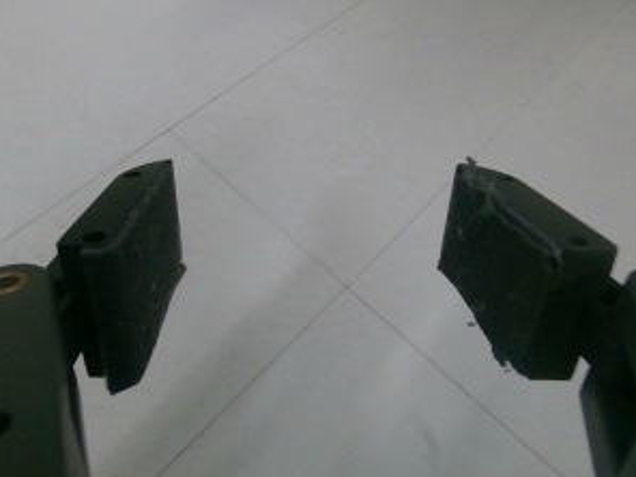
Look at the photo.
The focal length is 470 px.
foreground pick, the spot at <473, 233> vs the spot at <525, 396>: spot at <473, 233>
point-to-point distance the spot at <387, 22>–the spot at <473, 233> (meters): 0.157
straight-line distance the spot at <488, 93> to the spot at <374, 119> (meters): 0.053
